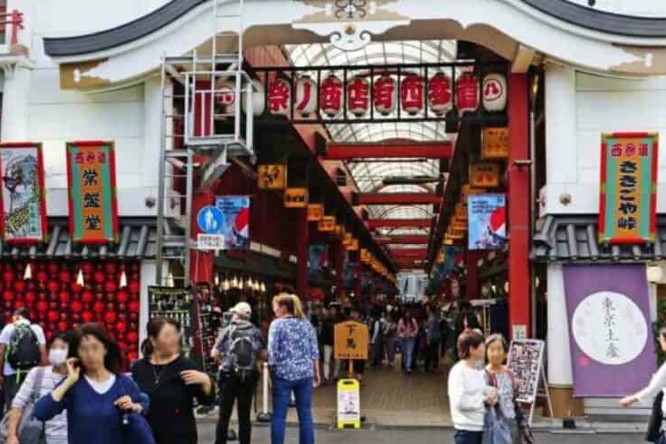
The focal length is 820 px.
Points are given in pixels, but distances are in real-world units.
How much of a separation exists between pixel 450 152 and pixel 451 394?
2015 cm

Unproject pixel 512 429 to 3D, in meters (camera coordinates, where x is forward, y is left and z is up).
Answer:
(7.57, -1.67, -1.92)

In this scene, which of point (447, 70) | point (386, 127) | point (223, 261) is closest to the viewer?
point (223, 261)

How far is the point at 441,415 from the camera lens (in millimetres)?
14027

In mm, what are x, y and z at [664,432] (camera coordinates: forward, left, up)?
(8168, -3325, -2114)

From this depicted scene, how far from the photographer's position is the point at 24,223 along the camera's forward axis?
15.3m

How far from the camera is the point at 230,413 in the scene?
1003cm

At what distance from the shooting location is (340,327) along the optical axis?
56.1ft

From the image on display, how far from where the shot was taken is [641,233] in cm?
1358

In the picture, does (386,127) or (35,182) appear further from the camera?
(386,127)

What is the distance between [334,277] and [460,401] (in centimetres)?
3147

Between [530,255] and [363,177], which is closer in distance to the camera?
[530,255]

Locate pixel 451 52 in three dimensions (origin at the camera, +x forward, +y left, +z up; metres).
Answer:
(22.91, -3.30, 4.70)

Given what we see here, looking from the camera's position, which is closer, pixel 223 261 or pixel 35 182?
pixel 35 182

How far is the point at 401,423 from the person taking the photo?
13113 mm

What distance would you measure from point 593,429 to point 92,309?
9.10 m

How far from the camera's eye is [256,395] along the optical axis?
14.6 m

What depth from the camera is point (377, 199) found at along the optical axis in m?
38.4

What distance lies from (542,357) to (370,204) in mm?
26637

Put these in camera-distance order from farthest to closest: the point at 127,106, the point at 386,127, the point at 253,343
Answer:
the point at 386,127
the point at 127,106
the point at 253,343

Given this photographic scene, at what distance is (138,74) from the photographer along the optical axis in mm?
14861

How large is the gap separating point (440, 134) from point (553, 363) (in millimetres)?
18949

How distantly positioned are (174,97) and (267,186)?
5.39 meters
